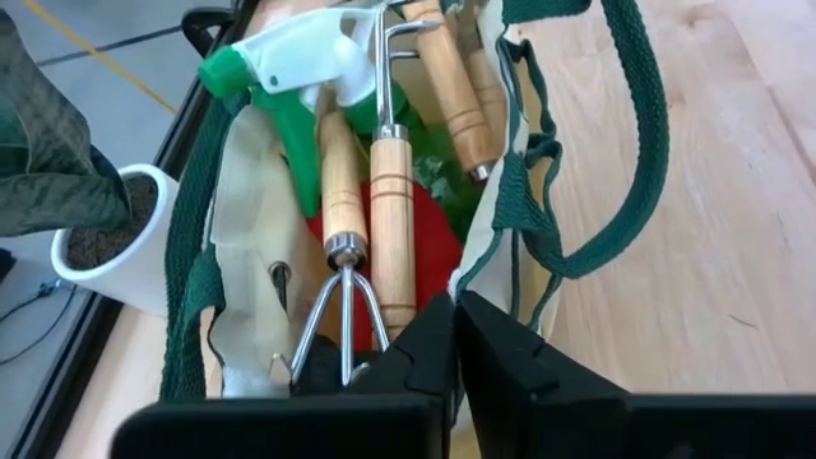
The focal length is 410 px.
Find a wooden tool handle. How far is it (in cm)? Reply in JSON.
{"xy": [392, 184], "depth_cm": 14.7}
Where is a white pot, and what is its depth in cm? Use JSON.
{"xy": [129, 279], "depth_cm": 27.3}
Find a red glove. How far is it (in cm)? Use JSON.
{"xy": [437, 247], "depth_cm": 15.2}
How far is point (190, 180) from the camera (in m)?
0.151
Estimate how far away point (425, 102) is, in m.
0.174
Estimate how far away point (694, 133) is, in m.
0.266
